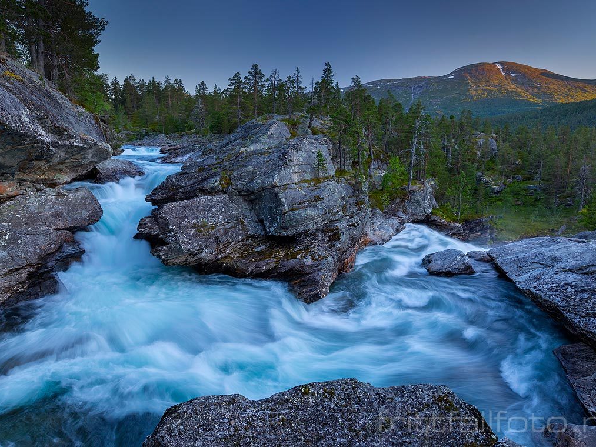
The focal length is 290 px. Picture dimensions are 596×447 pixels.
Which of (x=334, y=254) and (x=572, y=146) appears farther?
(x=572, y=146)

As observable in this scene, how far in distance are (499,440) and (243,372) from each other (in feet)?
26.2

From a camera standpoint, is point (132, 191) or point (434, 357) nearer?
point (434, 357)

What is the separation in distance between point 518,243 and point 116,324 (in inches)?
910

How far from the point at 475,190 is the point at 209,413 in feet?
253

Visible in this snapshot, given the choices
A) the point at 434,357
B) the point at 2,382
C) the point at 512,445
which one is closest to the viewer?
the point at 512,445

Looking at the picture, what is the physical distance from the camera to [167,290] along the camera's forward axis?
1479 cm

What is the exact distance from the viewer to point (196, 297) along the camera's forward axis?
47.2 ft

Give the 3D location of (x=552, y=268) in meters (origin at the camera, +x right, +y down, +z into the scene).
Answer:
(11.39, 2.01, 12.61)

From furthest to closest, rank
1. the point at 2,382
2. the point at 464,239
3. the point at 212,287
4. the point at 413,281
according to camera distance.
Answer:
the point at 464,239, the point at 413,281, the point at 212,287, the point at 2,382

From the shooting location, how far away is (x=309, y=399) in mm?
5520

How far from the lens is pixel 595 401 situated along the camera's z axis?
7.96 metres

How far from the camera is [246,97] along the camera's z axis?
2059 inches

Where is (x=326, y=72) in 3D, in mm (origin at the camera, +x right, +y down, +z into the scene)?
(4592, -24333, 46113)

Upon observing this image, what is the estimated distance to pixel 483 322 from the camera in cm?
1384

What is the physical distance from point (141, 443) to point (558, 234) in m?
57.8

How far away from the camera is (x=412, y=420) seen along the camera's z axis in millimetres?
5011

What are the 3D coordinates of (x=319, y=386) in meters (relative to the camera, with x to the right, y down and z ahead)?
(0.45, 3.29, 5.81)

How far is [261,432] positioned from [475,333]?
39.9ft

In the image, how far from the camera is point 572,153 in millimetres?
63786

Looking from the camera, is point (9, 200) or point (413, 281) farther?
point (413, 281)

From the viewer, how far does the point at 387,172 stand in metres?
35.0

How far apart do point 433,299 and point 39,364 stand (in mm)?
17784
